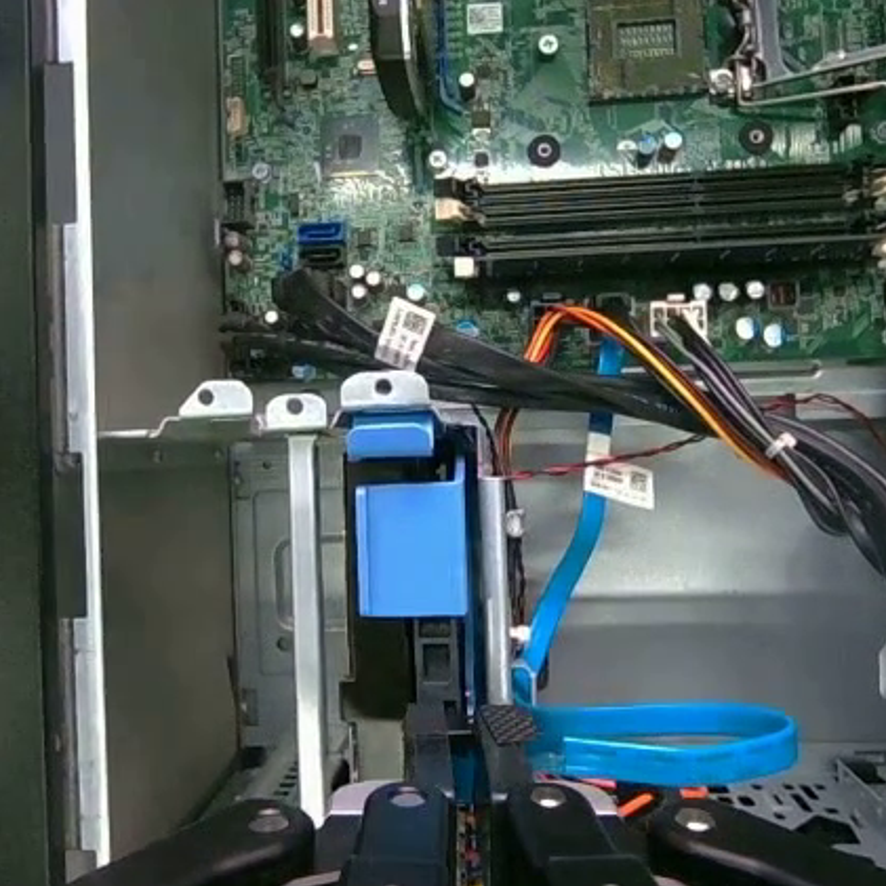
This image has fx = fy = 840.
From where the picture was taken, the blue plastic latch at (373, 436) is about 16.1 centimeters away.
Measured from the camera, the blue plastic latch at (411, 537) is 16.4 centimeters away.
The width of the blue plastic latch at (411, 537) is 2.1 centimeters.
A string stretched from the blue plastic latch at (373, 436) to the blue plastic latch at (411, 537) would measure 2.1 centimeters.
